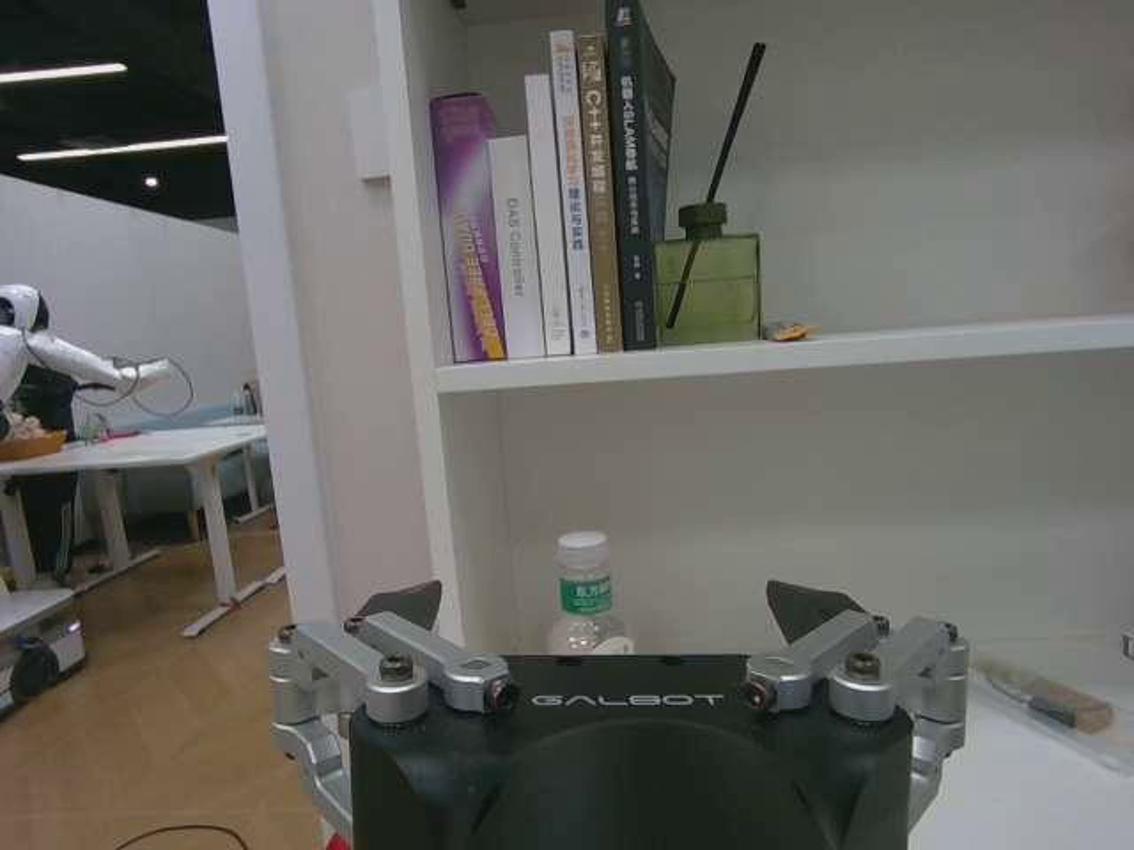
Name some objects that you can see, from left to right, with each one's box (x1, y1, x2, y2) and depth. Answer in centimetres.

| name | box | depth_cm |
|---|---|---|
| white table | [0, 425, 284, 638] | 293.2 |
| brown basket | [0, 430, 66, 462] | 296.4 |
| white humanoid robot | [0, 285, 172, 714] | 238.2 |
| purple book | [431, 94, 507, 361] | 53.0 |
| white book | [487, 135, 546, 359] | 53.1 |
| white book | [524, 74, 572, 356] | 52.2 |
| clear plastic bottle | [548, 531, 634, 655] | 54.2 |
| white book | [549, 30, 597, 354] | 50.9 |
| brown book | [578, 34, 622, 352] | 50.9 |
| black book | [606, 0, 675, 351] | 51.6 |
| green glass diffuser bottle | [656, 202, 762, 345] | 59.0 |
| small orange object | [767, 322, 817, 342] | 53.8 |
| white table | [909, 634, 1134, 850] | 53.4 |

